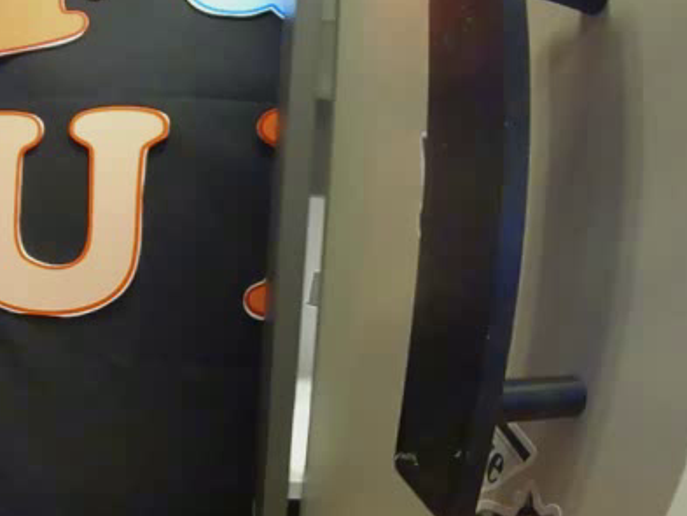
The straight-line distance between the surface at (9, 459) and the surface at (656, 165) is 858 mm.
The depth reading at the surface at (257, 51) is 671 mm.
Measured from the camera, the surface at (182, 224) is 668 mm away.
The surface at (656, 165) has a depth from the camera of 100 mm.
